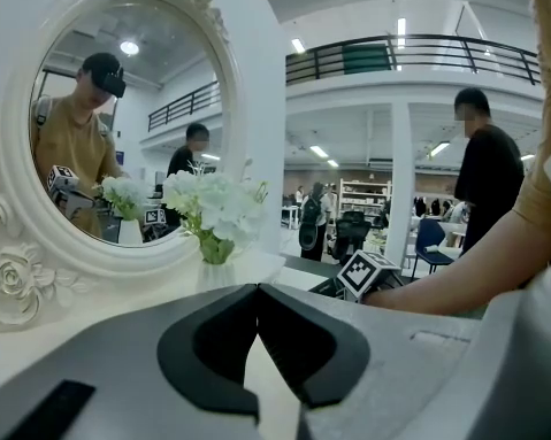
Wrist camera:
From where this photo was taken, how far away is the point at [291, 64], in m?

About 2.55 meters.

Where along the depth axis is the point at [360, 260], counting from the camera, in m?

About 0.30 meters.

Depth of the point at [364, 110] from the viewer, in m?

About 2.25 meters.

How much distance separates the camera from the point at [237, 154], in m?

About 0.48 meters.

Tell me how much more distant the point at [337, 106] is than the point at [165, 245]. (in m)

About 1.87 meters.

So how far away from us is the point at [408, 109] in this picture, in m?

About 1.78 meters.

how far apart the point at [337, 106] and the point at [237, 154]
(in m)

About 2.51 meters.

